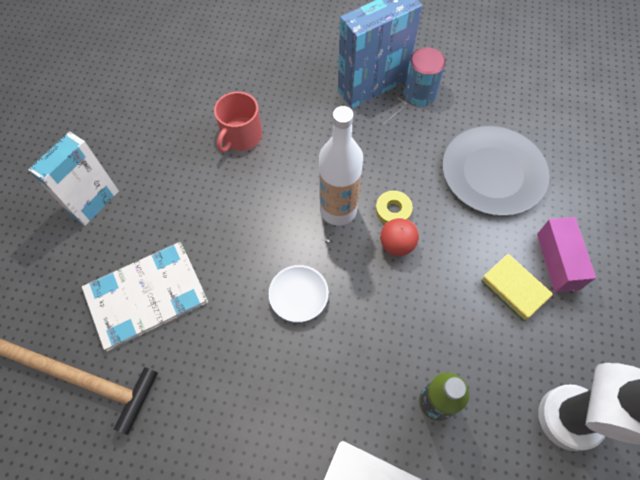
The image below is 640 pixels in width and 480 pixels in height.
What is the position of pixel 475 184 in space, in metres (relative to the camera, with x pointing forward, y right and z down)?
(1.092, 0.324, -0.116)

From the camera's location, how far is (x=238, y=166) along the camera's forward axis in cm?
112.1

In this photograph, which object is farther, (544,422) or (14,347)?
(14,347)

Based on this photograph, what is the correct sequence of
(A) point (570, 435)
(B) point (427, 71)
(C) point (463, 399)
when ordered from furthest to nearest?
(B) point (427, 71) → (A) point (570, 435) → (C) point (463, 399)

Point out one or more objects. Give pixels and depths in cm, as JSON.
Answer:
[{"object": "mug", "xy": [238, 114], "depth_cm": 116.1}, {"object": "sponge", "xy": [516, 287], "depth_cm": 97.2}]

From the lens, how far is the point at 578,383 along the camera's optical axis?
92.2 centimetres

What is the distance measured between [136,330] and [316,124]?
0.573m

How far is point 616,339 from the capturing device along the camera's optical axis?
3.132 ft

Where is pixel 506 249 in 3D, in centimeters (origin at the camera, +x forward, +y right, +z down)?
(103.3, 36.7, 1.9)

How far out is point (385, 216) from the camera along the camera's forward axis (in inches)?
41.14

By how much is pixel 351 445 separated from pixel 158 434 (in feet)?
1.074

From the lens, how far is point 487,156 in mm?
1122

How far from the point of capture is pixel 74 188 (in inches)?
38.59

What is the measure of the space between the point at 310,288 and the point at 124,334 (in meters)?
0.349

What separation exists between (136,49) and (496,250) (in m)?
0.954

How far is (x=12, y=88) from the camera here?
121.8cm

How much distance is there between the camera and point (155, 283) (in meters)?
0.993

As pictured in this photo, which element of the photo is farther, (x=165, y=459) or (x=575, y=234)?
(x=575, y=234)
